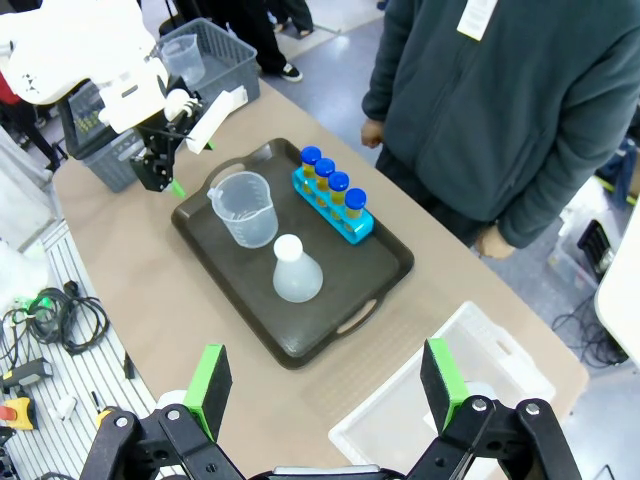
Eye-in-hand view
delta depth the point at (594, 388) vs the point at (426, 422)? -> 73.2cm
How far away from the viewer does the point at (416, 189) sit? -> 81.3cm
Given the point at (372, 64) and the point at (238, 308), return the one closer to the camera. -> the point at (238, 308)
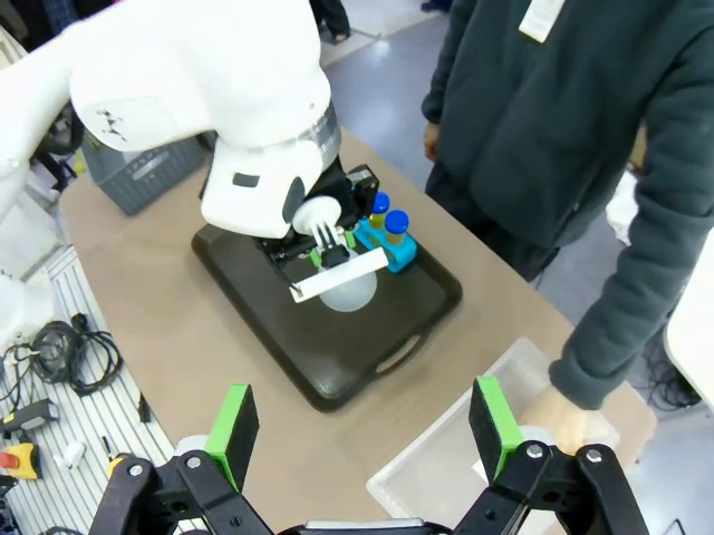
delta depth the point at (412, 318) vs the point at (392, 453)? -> 8.1cm
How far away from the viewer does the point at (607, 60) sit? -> 37.1cm
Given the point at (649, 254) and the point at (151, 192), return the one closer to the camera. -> the point at (649, 254)
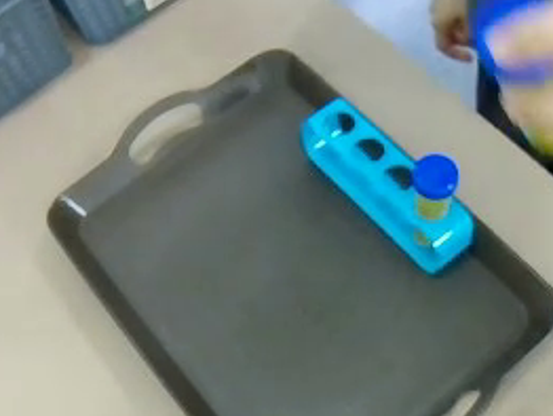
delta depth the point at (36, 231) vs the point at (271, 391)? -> 12.4cm
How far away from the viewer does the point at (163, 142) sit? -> 74.7cm
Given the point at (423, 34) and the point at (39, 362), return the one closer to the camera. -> the point at (39, 362)
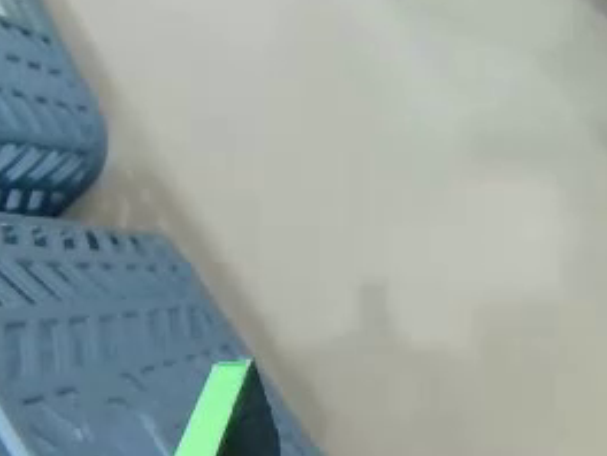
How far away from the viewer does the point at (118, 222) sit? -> 28.9cm
